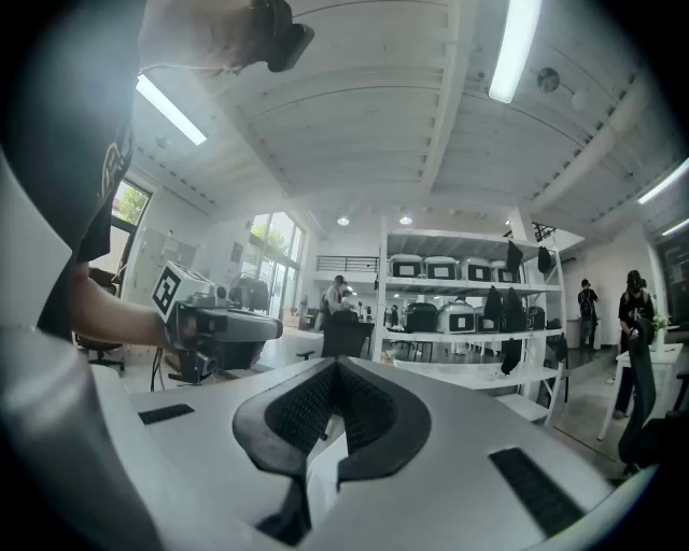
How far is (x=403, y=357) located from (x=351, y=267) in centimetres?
400.5

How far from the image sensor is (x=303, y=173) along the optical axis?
1.951 m

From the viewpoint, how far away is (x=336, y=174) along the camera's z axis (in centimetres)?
194.3

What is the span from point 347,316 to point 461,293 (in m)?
1.289

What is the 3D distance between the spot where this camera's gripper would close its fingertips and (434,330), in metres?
1.477

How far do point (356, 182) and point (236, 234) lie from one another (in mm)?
2922

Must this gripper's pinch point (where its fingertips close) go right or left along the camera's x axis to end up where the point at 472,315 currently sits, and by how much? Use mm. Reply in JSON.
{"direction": "right", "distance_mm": 1095}

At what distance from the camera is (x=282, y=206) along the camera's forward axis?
7.730ft

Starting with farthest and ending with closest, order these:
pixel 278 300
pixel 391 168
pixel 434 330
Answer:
1. pixel 278 300
2. pixel 391 168
3. pixel 434 330

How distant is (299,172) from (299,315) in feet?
15.786

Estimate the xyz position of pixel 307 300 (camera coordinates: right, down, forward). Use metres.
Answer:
(-1.411, 0.915, 6.380)

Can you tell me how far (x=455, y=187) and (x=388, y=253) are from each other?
1415 mm

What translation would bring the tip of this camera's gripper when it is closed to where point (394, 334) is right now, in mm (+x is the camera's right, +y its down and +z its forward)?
(390, 365, 1039)

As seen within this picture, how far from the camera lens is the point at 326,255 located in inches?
272.50

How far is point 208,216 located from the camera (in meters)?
2.506

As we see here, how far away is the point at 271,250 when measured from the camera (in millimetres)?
4910

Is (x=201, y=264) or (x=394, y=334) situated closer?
(x=394, y=334)

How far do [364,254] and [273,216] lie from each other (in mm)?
3541

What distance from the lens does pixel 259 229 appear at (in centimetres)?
428.1

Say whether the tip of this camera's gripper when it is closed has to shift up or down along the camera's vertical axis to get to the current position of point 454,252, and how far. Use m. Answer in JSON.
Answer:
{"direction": "up", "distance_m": 0.327}

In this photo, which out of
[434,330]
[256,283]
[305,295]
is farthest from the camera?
[305,295]

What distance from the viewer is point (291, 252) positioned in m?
5.945

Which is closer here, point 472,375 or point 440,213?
point 472,375

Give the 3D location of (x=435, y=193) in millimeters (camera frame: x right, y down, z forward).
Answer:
(1235, -1132, 1870)

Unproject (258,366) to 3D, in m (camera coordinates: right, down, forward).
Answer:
(-1.138, 1.203, 1.920)

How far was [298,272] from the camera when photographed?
6335mm

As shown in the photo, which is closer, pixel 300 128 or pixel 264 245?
pixel 300 128
